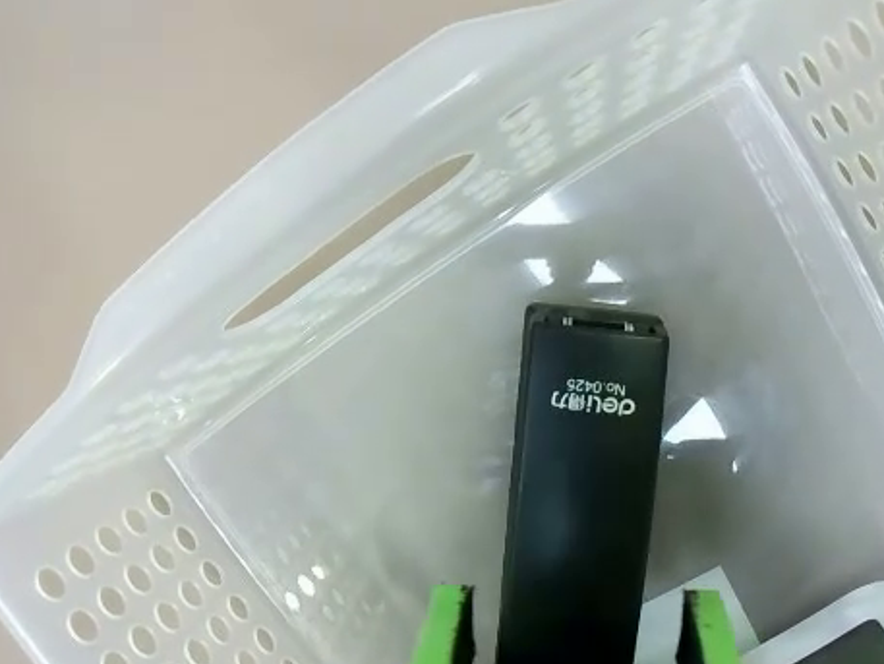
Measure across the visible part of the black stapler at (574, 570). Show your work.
Actual span ≈ 3.0 cm
Edge pixels: (504, 565), (645, 577)
Span in pixels = √((645 - 504)² + (577 - 565)²) = 142 px
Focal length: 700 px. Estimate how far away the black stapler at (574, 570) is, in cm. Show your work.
Depth = focal length × actual span / span in pixels = 700 × 3.0 / 142 = 14.8 cm
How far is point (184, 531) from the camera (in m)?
0.176
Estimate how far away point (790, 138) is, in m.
0.154
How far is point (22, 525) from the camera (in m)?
0.123
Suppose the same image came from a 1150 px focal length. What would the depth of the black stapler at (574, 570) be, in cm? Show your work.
Depth = focal length × actual span / span in pixels = 1150 × 3.0 / 142 = 24.3 cm
